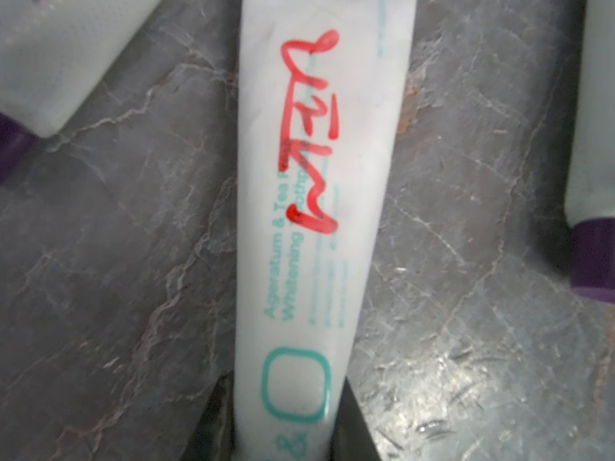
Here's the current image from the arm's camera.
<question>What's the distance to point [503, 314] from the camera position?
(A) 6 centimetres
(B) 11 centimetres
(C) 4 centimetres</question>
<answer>(B) 11 centimetres</answer>
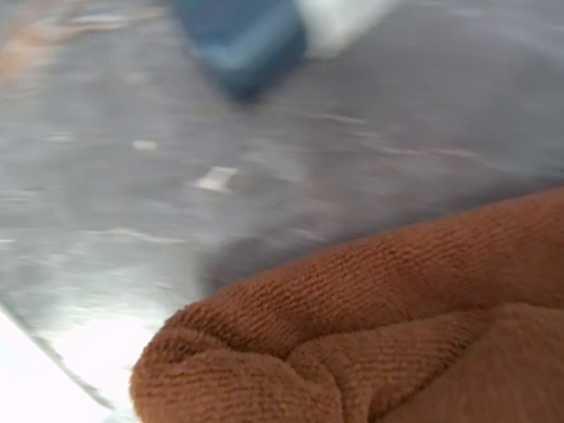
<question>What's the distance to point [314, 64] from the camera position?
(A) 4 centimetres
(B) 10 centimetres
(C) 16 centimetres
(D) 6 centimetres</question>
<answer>(B) 10 centimetres</answer>
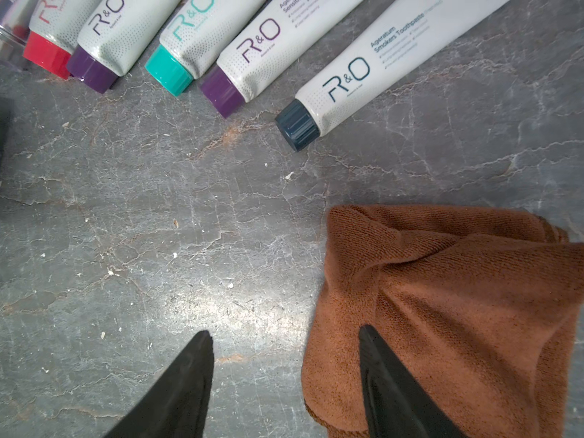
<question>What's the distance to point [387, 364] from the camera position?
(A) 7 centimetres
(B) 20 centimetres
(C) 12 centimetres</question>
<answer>(A) 7 centimetres</answer>
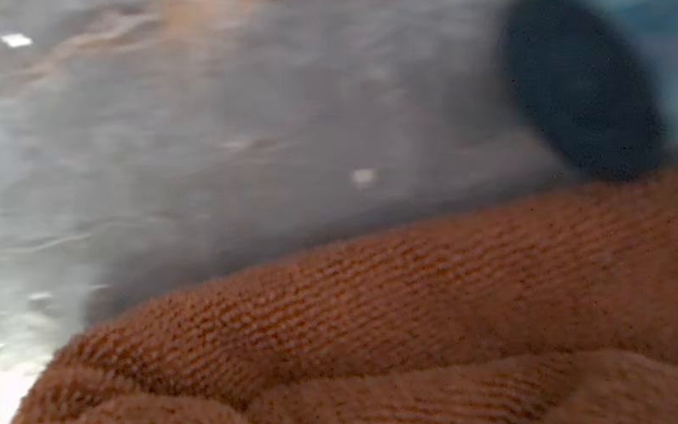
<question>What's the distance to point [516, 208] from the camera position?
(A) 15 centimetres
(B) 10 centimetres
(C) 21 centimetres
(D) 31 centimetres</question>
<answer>(B) 10 centimetres</answer>
